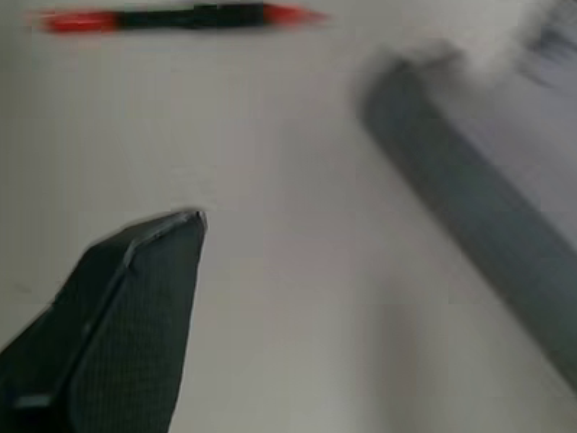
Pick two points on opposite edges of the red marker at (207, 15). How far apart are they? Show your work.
True size ≈ 13.8 cm
Edges: (39, 22), (315, 12)
Size in pixels = √((315 − 39)² + (22 − 12)²) = 276 px
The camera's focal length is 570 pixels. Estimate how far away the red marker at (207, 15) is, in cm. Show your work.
Distance from the camera = focal length × true size ÷ size in pixels = 570 × 13.8 ÷ 276 = 28.5 cm
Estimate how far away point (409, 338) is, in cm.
18.4
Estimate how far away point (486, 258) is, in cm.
20.2
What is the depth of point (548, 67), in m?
0.267
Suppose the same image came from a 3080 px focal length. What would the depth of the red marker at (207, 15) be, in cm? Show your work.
Distance from the camera = focal length × true size ÷ size in pixels = 3080 × 13.8 ÷ 276 = 154.0 cm
